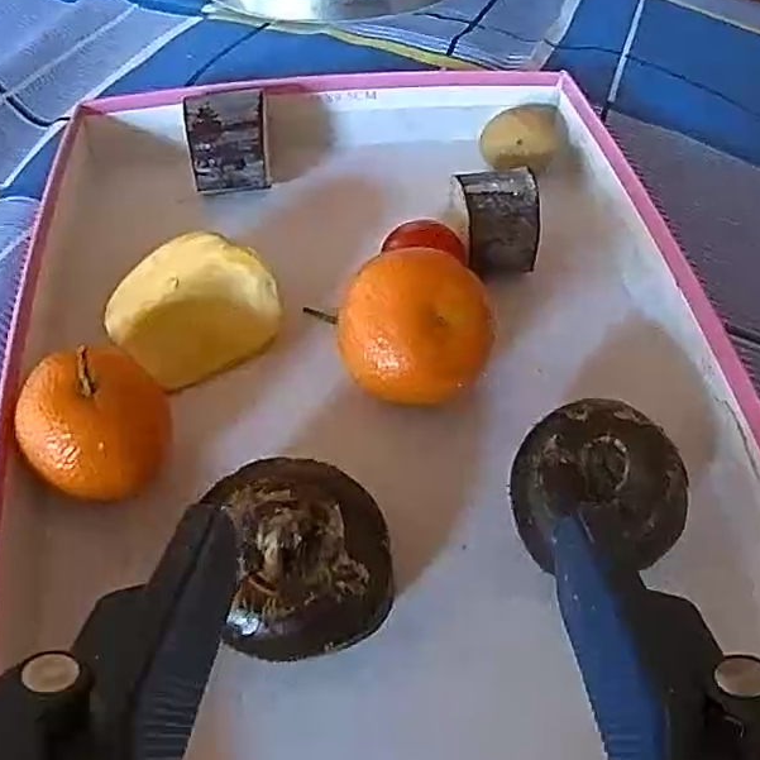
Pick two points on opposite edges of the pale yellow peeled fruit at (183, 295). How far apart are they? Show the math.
Physical size ≈ 3.9 cm
Opposite edges: (153, 250), (231, 366)
Size in pixels = √((231 - 153)² + (366 - 250)²) = 140 px
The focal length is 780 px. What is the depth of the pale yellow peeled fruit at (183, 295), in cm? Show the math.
Depth = focal length · physical size / size in pixels = 780 · 3.9 / 140 = 21.7 cm
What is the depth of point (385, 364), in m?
0.192
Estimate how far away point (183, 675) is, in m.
0.083
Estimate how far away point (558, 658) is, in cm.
16.8
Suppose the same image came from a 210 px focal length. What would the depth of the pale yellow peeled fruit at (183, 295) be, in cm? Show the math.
Depth = focal length · physical size / size in pixels = 210 · 3.9 / 140 = 5.8 cm
